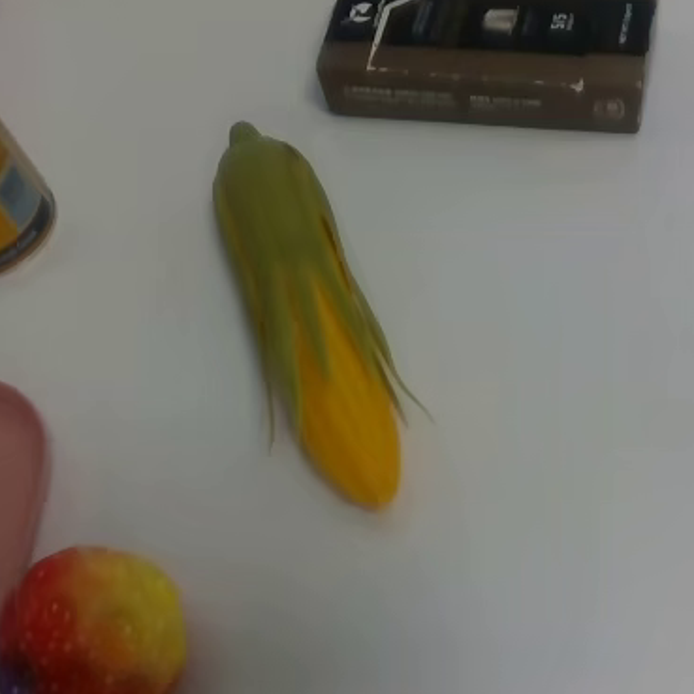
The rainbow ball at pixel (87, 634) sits 265 millimetres from the gripper's fingertips.
